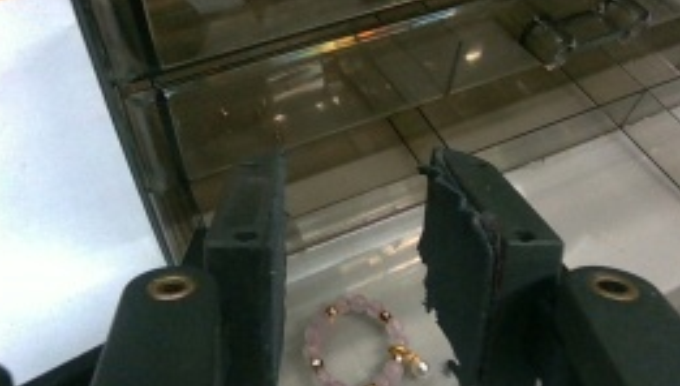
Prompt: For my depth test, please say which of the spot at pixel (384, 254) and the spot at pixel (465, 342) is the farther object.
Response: The spot at pixel (384, 254) is farther.

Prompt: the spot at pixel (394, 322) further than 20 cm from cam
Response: no

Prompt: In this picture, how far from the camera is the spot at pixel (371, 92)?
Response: About 13.6 cm.

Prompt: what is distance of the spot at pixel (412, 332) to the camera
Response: Close to 15.4 cm.

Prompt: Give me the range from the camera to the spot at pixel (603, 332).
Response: Roughly 6.6 cm from the viewpoint.

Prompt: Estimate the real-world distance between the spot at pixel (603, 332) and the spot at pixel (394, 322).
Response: approx 9.3 cm

